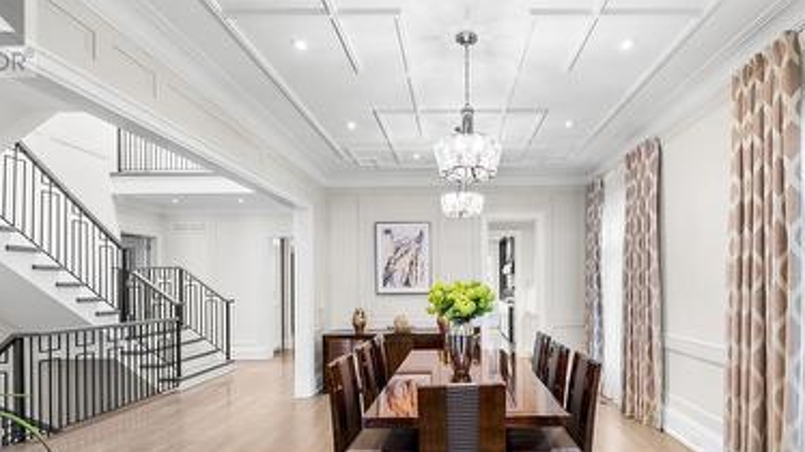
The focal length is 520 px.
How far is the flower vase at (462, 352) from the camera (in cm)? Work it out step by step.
Opposite edges: (459, 324), (463, 382)
True span: about 36.9 cm
Span in pixels = sqrt((463 - 459)^2 + (382 - 324)^2) = 58 px
Depth = focal length * true span / span in pixels = 520 * 36.9 / 58 = 330.8 cm
